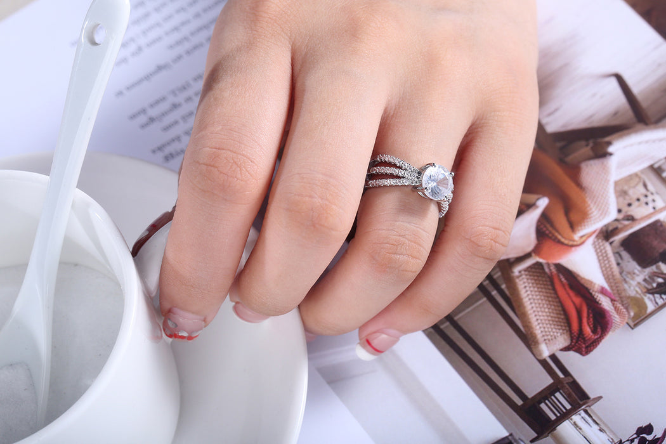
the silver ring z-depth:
164 mm.
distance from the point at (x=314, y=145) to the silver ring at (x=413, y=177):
24 mm.
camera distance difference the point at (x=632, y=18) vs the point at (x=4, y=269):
67 mm.
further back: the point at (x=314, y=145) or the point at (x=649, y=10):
The point at (x=649, y=10).
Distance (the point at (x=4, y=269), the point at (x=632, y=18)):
201 mm.
